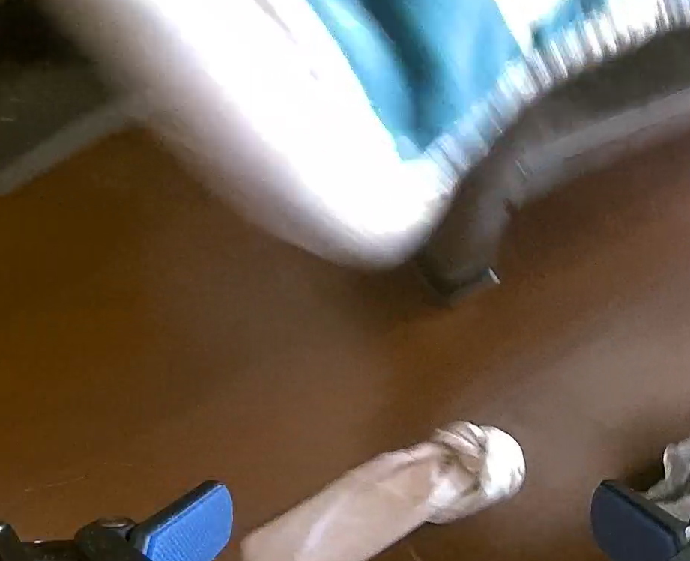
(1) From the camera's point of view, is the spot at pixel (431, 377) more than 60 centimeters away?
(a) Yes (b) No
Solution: (b) No
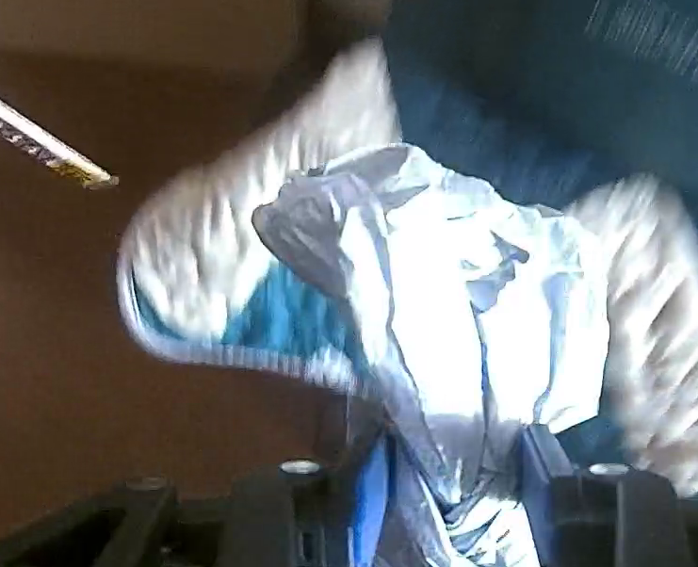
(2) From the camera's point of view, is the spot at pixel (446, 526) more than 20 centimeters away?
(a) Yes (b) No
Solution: (b) No
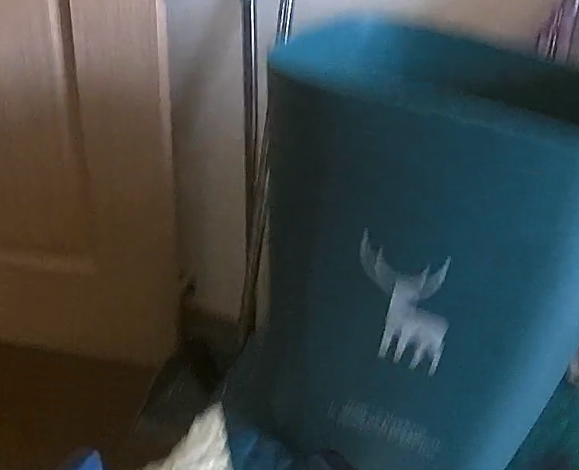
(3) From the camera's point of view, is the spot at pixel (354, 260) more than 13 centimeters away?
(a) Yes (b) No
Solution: (a) Yes
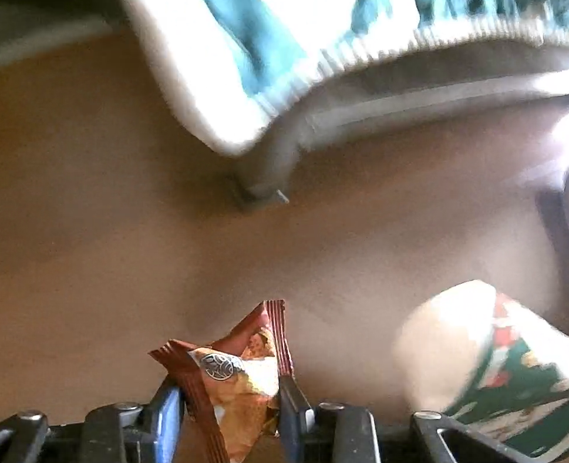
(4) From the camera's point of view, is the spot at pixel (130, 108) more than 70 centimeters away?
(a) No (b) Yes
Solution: (a) No
